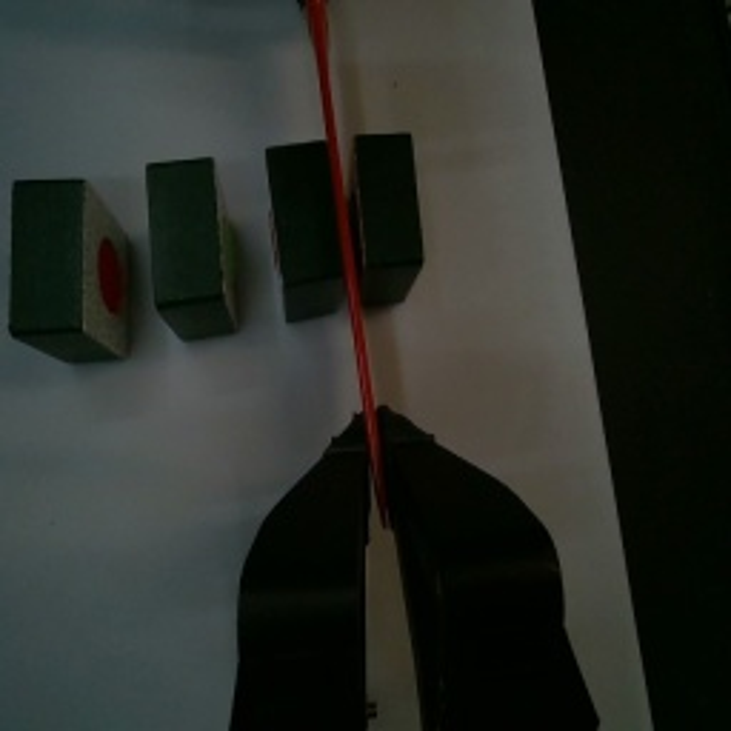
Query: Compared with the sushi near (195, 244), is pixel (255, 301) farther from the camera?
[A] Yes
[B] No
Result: A
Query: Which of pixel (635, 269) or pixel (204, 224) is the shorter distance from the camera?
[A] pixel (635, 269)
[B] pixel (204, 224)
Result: B
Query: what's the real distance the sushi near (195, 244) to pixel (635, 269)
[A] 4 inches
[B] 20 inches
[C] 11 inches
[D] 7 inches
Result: D
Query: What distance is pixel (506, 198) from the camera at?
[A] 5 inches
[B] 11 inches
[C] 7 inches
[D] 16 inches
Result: C
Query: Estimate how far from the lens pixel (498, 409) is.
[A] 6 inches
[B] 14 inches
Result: A
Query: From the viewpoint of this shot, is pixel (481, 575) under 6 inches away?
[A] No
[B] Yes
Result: B
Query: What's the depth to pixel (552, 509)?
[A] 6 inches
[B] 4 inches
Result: A
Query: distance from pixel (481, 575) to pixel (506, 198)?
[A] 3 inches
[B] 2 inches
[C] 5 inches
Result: C
